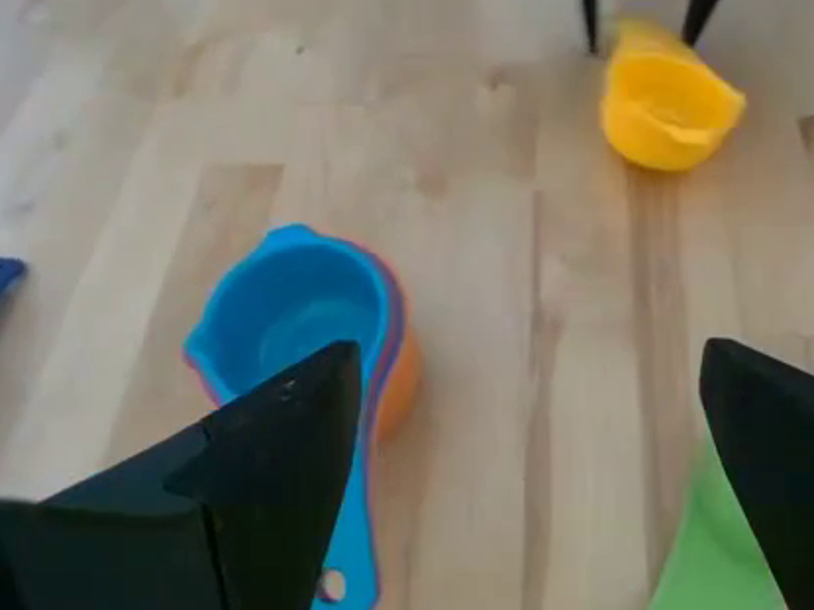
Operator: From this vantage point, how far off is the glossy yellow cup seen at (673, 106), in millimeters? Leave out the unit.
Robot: 334
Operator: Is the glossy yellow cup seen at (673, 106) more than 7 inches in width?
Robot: No
